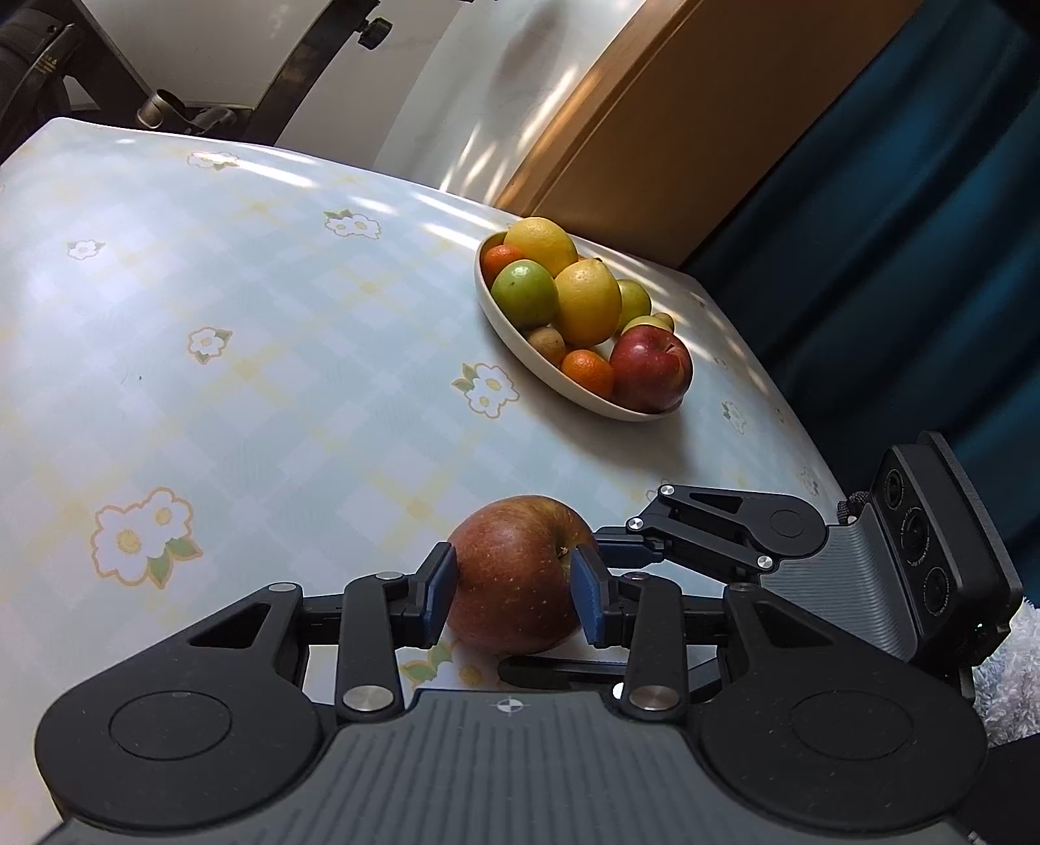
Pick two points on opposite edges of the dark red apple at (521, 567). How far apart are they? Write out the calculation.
Actual size ≈ 5.6 cm
Edges: (520, 654), (523, 494)
Size in pixels = √((523 − 520)² + (654 − 494)²) = 160 px
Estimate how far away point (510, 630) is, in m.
0.15
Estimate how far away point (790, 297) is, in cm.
65.9
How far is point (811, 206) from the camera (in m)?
0.59
